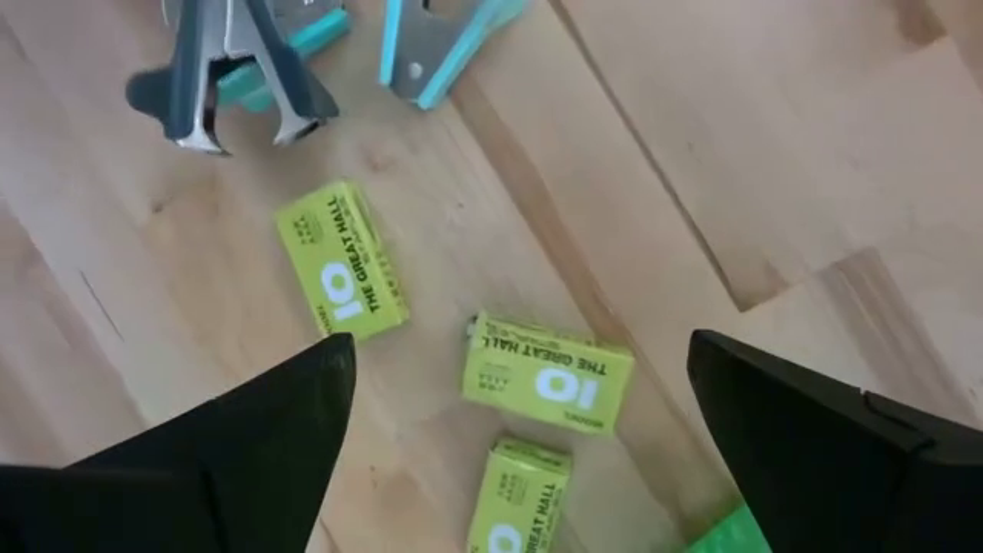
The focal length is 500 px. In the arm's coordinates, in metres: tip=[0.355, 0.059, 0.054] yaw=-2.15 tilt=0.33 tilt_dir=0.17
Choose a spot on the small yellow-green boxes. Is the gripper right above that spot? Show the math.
Small yellow-green boxes: at (550, 374)
Going straight down, the gripper lands at: (563, 307)
Offset right in the image ≈ -0.002 m
Offset up in the image ≈ -0.019 m
Image right, in the arm's axes = (cos(yaw), sin(yaw)) = (cos(-2.15), sin(-2.15)) = (-0.547, -0.837)
Image up, in the arm's axes = (-sin(yaw), cos(yaw)) = (0.837, -0.547)
Move = offset right × image right + offset up × image up = -0.002 × (-0.547, -0.837) + (-0.019) × (0.837, -0.547) = (-0.015, 0.012) m
Goal = tip + move = (0.355, 0.059) + (-0.015, 0.012) = (0.340, 0.071) m
Length of the move = √((-0.015)² + 0.012²) = 0.019 m
Lined up (within 0.02 m)? 0.019 < 0.02, so yes
